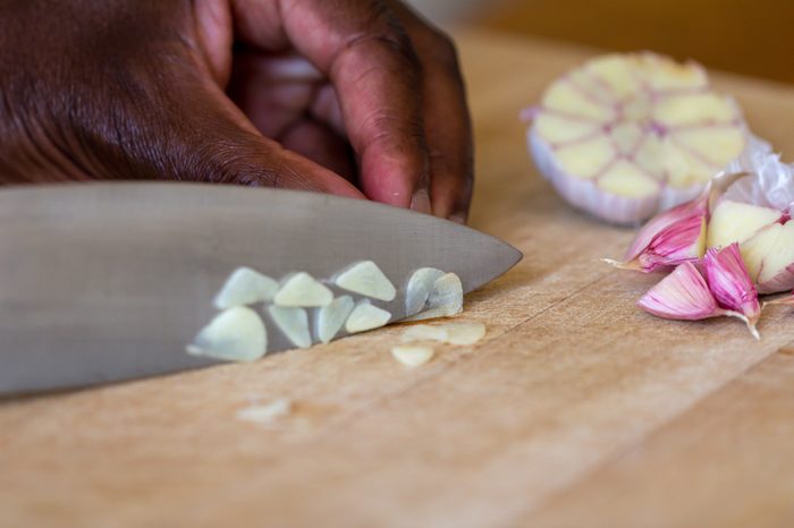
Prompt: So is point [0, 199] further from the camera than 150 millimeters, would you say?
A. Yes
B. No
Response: A

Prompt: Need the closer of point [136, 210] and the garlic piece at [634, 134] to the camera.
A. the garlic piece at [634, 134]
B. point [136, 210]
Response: B

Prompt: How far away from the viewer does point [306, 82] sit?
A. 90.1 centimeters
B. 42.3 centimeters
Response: B

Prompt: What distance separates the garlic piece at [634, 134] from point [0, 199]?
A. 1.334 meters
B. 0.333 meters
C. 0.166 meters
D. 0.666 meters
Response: C

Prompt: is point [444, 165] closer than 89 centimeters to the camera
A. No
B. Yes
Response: B

